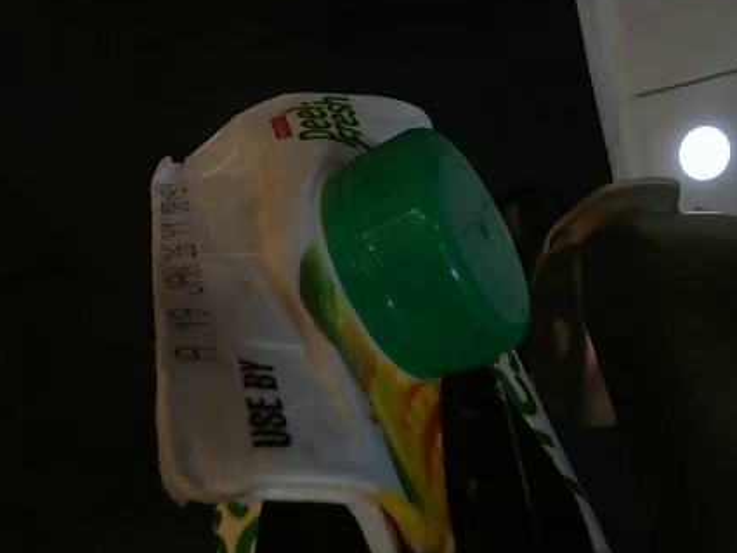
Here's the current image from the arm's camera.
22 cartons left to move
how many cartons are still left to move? 22 cartons
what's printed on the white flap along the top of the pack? it has a dark stamped date code and the words "use by".
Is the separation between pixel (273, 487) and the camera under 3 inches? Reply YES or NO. YES
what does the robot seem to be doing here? handling a drink carton
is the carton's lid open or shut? shut
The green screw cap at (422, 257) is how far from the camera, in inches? 2.6 inches
